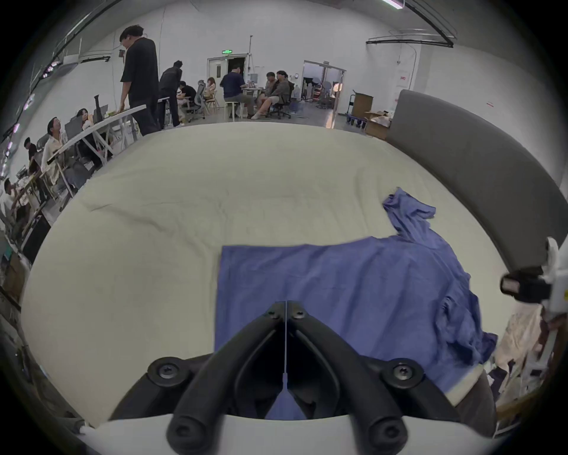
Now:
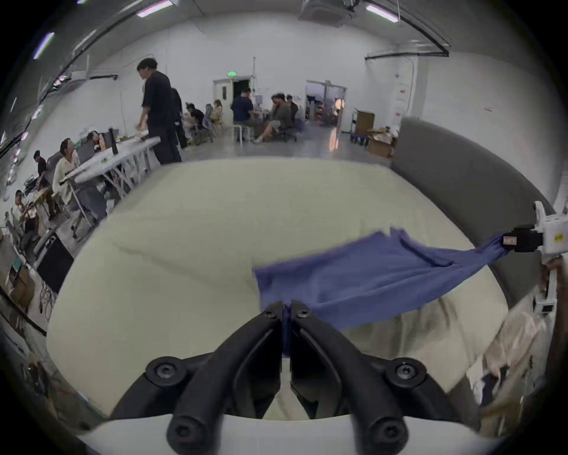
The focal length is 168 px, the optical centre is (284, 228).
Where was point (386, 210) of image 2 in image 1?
[384, 171]
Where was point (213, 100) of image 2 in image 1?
[206, 78]
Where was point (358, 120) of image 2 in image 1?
[356, 102]
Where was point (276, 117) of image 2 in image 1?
[274, 93]
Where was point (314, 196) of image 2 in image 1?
[304, 151]
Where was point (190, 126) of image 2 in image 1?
[182, 103]
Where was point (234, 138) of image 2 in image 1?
[227, 116]
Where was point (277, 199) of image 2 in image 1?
[261, 151]
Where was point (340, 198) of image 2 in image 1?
[333, 155]
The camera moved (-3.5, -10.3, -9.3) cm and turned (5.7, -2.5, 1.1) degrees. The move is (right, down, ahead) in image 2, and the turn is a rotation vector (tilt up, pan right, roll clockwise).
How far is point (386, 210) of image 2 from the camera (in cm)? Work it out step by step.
In image 1: (384, 171)
Lens distortion: too large to triangulate
Estimated depth ≈ 70.2 cm
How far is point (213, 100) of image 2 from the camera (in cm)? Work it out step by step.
In image 1: (206, 78)
Lens distortion: too large to triangulate
Estimated depth ≈ 477.4 cm
